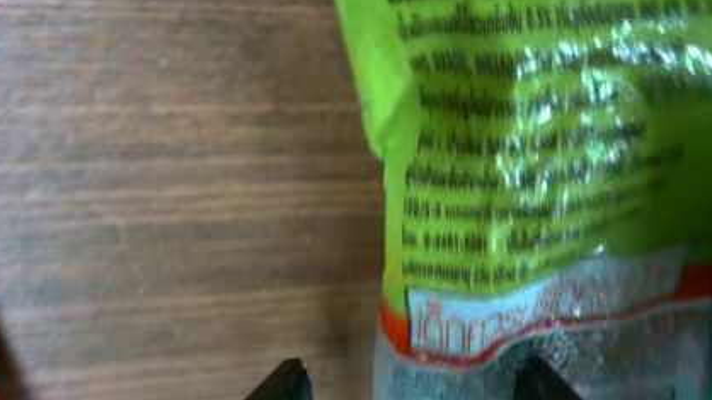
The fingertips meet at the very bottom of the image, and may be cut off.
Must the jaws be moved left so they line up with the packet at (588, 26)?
No

